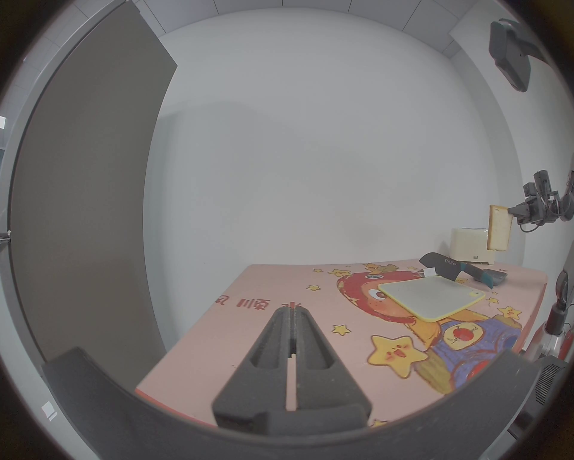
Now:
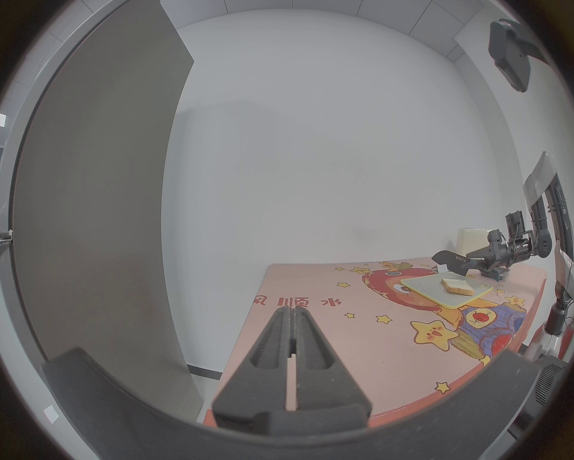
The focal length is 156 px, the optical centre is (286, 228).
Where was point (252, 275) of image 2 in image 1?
[232, 275]
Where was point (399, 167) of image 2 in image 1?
[386, 165]
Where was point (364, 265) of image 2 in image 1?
[346, 267]
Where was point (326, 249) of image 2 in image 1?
[306, 250]
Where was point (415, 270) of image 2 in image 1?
[399, 273]
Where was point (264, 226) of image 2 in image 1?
[243, 226]
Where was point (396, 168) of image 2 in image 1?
[383, 166]
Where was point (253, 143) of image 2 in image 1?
[234, 143]
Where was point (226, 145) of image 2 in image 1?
[208, 146]
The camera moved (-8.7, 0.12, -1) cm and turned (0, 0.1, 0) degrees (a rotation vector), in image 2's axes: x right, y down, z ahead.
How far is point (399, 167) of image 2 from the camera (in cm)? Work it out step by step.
In image 1: (386, 165)
Lens distortion: too large to triangulate
Depth ≈ 63.3 cm
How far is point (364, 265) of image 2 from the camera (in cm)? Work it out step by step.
In image 1: (346, 267)
Lens distortion: too large to triangulate
Depth ≈ 59.3 cm
